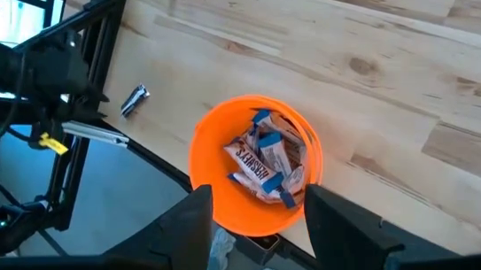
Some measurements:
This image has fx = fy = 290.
From the wrist camera view, how far is the orange basket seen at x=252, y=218 from the fingertips, in millimetres? -> ~239 mm.
